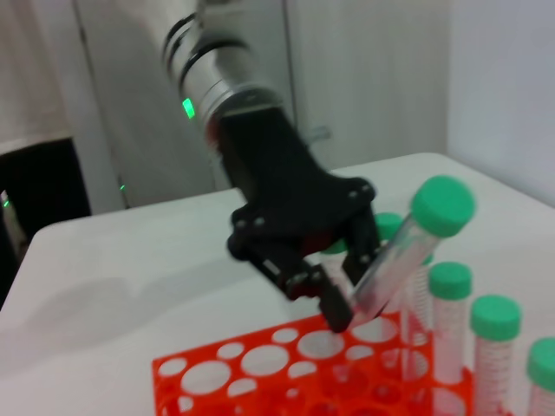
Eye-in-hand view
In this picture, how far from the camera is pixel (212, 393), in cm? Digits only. 29.7
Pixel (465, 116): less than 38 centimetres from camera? No
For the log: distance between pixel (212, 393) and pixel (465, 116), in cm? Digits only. 60.0
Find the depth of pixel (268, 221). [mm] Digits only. 266
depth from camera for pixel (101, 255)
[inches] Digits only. 24.0
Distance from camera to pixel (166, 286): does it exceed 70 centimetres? No
